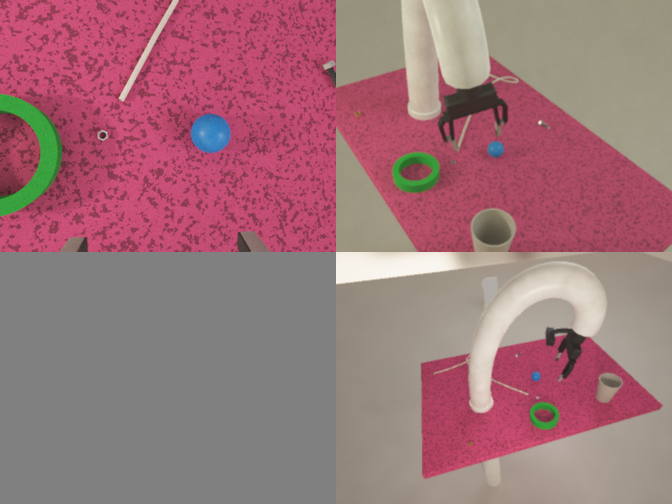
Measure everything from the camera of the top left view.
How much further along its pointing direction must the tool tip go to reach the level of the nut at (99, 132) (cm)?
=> 12.0 centimeters
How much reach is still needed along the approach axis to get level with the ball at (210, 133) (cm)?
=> 10.6 centimeters
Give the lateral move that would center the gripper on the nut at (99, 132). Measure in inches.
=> Left by 2.4 inches
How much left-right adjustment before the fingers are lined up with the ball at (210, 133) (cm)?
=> Right by 4.6 centimeters
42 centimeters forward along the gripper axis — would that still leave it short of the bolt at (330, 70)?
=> No
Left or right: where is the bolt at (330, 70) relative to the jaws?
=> Right
